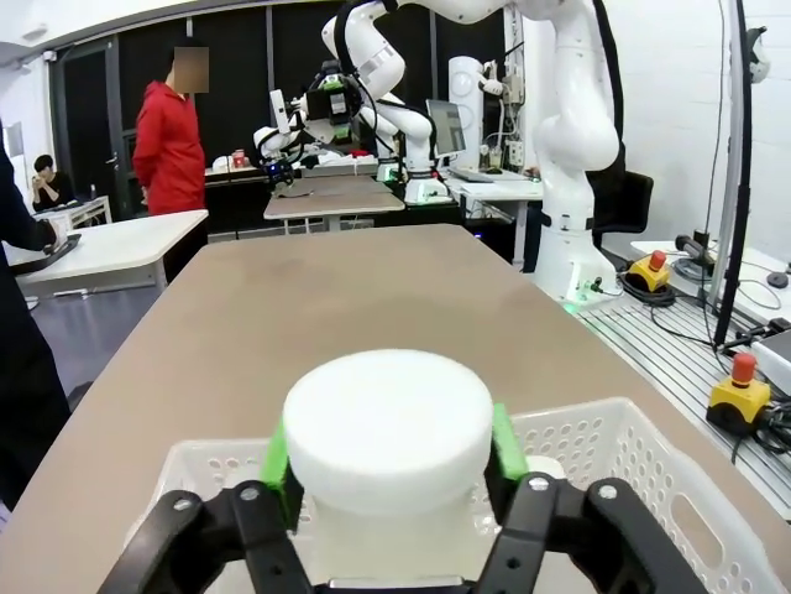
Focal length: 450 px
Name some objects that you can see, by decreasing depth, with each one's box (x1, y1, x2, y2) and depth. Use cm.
- computer monitor: [426, 99, 466, 158], 282.7 cm
- black office chair: [593, 172, 654, 250], 250.0 cm
- white plastic basket: [151, 398, 786, 594], 26.1 cm

